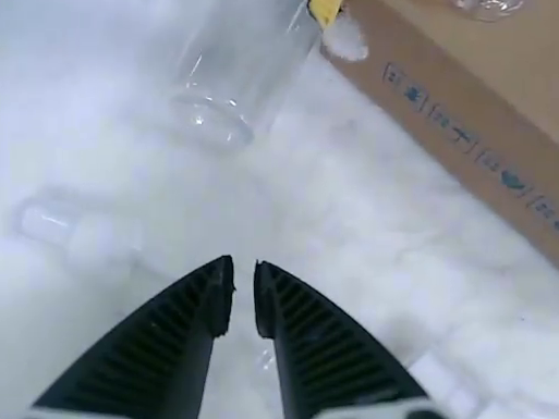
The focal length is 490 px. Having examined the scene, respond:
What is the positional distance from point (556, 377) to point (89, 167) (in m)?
0.184

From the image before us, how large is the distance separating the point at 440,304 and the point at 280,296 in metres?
0.076

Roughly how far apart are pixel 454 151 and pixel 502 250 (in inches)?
1.53

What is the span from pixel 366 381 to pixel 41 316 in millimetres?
133

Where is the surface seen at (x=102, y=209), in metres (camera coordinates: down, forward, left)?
(0.000, 0.186, 0.067)

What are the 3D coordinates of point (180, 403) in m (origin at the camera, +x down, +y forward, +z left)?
(0.037, 0.094, 0.019)

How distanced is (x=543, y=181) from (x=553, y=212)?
0.013 metres

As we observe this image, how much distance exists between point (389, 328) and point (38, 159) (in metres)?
0.147

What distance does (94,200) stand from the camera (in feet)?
0.612

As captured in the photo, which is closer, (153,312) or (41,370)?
(153,312)

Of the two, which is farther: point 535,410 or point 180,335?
point 535,410

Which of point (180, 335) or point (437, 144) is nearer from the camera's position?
point (180, 335)

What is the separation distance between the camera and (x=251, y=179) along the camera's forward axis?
187 millimetres

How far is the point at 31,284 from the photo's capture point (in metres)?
0.179

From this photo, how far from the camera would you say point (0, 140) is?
7.59 inches

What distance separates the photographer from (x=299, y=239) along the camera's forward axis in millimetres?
179

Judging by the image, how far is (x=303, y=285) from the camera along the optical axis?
0.409 feet

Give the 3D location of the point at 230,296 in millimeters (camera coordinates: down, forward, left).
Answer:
(23, 131, 13)

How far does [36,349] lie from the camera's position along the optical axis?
0.566ft

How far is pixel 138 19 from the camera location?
0.209 m

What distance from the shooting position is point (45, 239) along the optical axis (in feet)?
0.600
